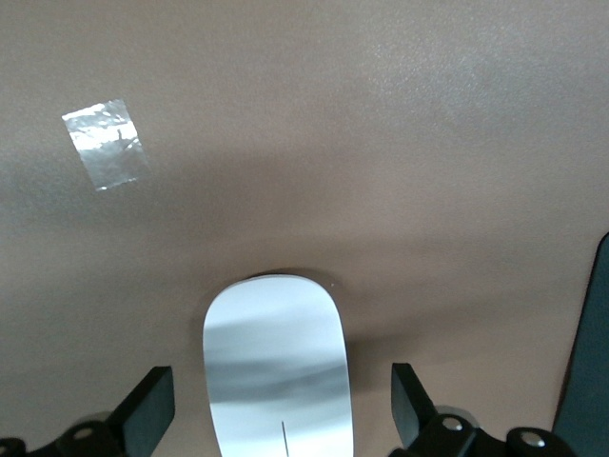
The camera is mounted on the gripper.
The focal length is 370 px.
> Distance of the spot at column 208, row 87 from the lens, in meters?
0.136 meters
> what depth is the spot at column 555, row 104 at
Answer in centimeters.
14.6 centimeters
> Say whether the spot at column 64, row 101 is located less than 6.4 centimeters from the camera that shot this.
no
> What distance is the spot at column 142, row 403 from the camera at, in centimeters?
12.3 centimeters
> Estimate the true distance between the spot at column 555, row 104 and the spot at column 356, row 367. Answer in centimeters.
14.0 centimeters
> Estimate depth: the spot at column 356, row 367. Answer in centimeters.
17.2 centimeters
